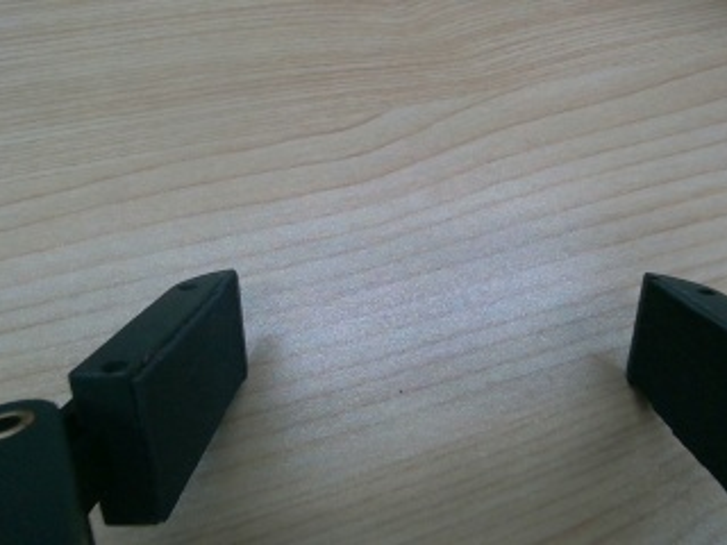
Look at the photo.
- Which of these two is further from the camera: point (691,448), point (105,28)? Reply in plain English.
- Point (105,28) is deeper.
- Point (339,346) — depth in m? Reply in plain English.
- Somewhere near 0.105 m.
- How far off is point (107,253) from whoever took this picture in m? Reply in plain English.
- Approximately 0.117 m.
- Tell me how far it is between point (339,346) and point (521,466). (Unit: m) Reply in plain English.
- 0.043 m
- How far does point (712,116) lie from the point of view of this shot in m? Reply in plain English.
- 0.131 m from the camera.
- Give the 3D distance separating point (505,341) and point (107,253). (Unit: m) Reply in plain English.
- 0.093 m or so.
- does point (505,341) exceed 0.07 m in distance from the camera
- Yes
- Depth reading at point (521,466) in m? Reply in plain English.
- The depth is 0.092 m.
